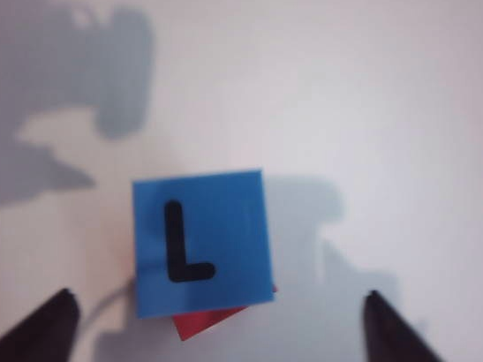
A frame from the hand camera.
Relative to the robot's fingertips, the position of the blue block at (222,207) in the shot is higher.
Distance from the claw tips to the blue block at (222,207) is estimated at 0.055 m.
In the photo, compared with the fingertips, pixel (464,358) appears lower.
